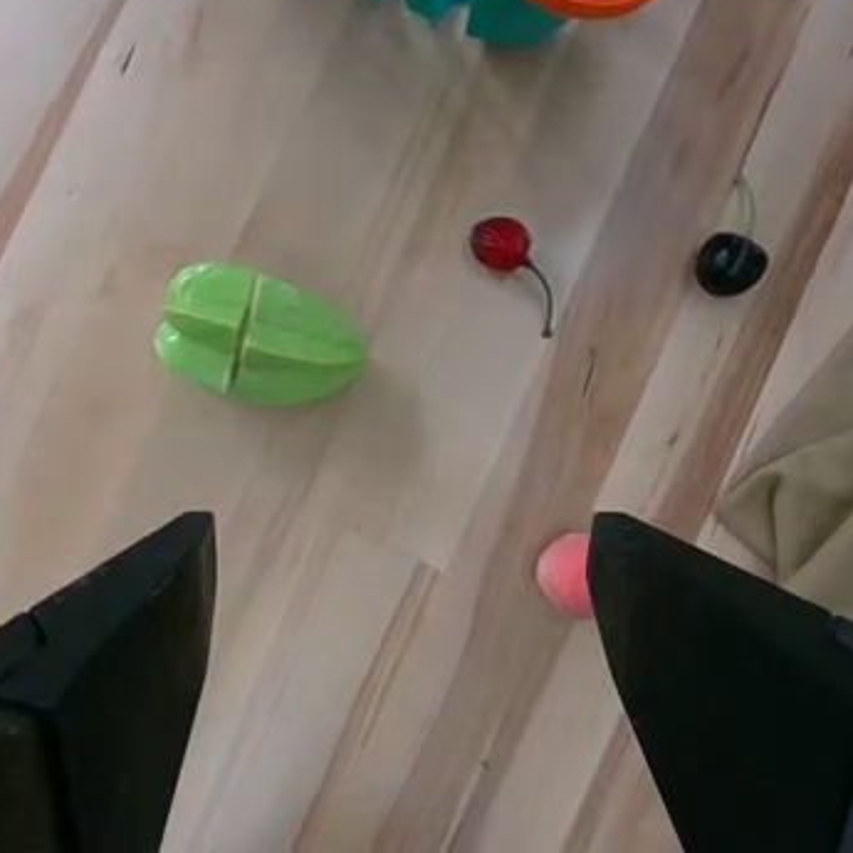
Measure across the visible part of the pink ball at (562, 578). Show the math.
Real span ≈ 2.9 cm
Edges: (561, 535), (564, 612)
Span in pixels = √((564 - 561)² + (612 - 535)²) = 77 px
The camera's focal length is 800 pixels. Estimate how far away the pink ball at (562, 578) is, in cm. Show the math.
Distance = focal length × real span / span in pixels = 800 × 2.9 / 77 = 30.1 cm
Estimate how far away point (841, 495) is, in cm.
31.8
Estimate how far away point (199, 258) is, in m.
0.33
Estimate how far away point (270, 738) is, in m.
0.32
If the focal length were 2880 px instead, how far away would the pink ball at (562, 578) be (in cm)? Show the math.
Distance = focal length × real span / span in pixels = 2880 × 2.9 / 77 = 108.5 cm
